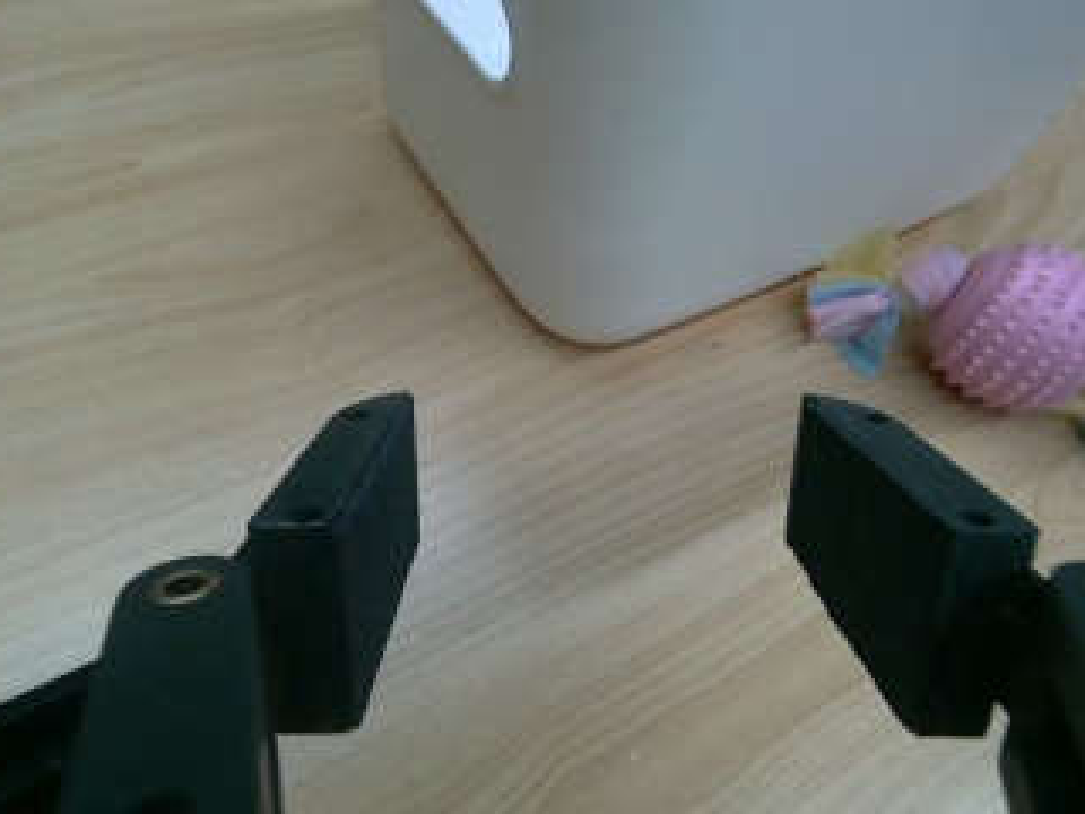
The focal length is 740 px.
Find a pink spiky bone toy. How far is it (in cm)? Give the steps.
Pixel: (1035, 347)
Opposite edges: (1015, 412), (1070, 252)
Size in the image = √((1070 − 1015)² + (412 − 252)²) = 169 px
Actual size ≈ 5.5 cm
Distance = focal length × actual size / size in the image = 740 × 5.5 / 169 = 24.1 cm
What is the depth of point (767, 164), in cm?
20.5
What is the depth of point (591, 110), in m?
0.18
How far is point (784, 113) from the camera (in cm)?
18.8
